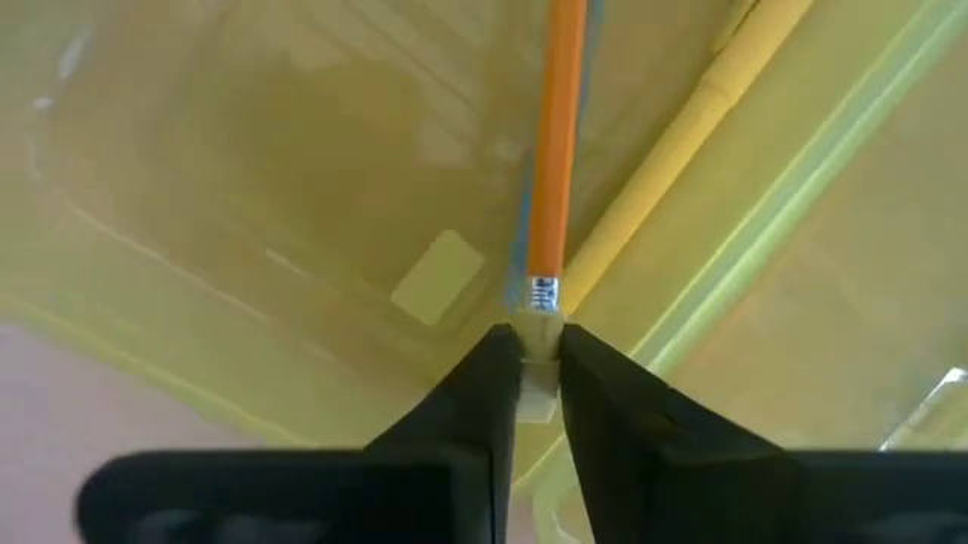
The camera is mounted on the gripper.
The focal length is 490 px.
If this photo were flipped left to right, which half would the yellow pencil located at (711, 112) appear in, left or right?
[a] right
[b] left
[b]
To separate the yellow pencil located at (711, 112) from the gripper, is it good advice to move the yellow pencil located at (711, 112) toward the camera image's right?
[a] yes
[b] no
[a]
